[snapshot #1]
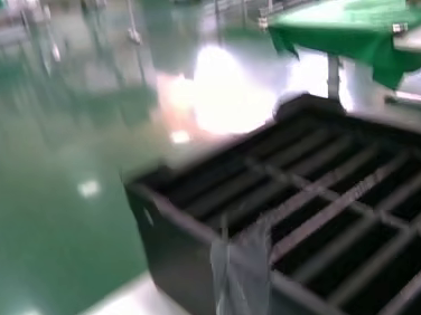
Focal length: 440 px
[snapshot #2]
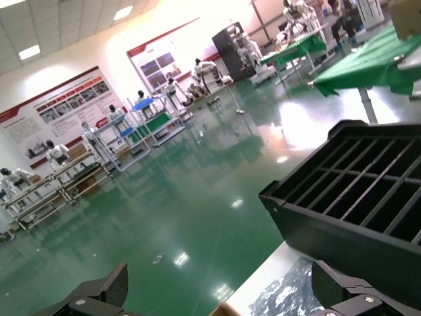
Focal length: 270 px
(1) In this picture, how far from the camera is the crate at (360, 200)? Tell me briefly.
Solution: Maybe 0.48 metres.
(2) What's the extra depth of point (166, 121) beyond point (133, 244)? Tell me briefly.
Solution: Approximately 3.65 metres.
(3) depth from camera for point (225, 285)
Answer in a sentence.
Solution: I'd estimate 1.68 metres.
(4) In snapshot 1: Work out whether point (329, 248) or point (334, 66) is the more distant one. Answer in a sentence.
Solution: That's point (334, 66).
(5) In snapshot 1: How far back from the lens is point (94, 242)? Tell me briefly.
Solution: Approximately 1.90 metres.
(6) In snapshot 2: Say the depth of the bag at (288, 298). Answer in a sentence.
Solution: I'd say 0.53 metres.
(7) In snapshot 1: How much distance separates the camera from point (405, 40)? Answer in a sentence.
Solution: I'd say 1.51 metres.
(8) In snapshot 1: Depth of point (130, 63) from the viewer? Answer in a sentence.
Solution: It's about 4.26 metres away.
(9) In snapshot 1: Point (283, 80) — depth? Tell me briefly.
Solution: 3.35 metres.
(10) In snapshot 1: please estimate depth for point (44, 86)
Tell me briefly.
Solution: 3.95 metres, roughly.
